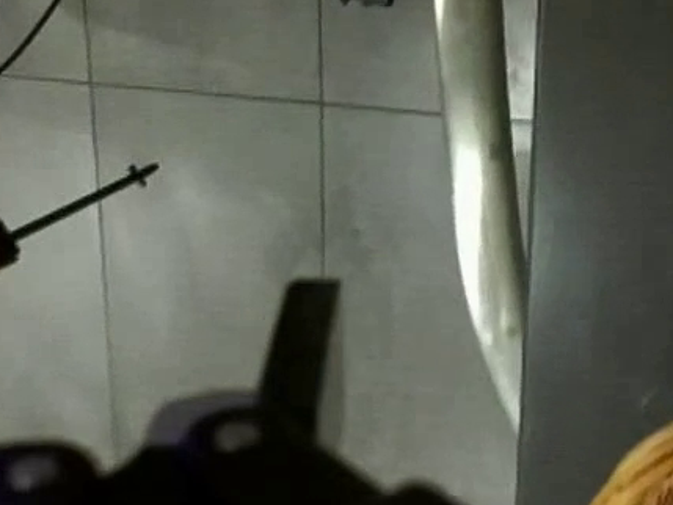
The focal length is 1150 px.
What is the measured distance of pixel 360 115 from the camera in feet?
4.247

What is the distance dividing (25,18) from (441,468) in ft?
2.442

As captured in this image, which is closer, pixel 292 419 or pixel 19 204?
pixel 292 419

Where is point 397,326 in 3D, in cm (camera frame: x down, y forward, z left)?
(8.8, 136.3, -7.4)

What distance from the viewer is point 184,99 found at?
1.378 meters

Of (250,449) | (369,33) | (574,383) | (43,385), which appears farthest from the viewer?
(43,385)

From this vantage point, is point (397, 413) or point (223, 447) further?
point (397, 413)

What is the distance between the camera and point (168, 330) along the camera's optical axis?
4.902 ft

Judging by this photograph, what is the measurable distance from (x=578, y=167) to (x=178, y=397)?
1.254m

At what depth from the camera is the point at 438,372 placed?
1.363 m

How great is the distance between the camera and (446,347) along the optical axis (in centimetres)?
134.7

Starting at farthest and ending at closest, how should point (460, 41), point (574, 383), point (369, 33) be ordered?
point (369, 33)
point (460, 41)
point (574, 383)

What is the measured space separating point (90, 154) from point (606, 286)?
120.0cm

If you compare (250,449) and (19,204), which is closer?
(250,449)

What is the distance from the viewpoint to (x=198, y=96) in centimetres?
136.9

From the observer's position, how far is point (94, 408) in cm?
158.1

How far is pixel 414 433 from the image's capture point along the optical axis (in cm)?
140.2

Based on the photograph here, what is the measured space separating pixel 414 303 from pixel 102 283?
1.389 ft

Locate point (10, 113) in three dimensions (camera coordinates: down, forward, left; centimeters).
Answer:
(-17.6, 148.3, 40.6)

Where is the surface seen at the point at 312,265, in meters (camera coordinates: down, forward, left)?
(0.015, 1.380, 0.026)

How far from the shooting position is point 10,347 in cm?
160.4

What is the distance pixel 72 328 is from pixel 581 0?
1.326 meters

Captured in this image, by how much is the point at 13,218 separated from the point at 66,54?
0.241m
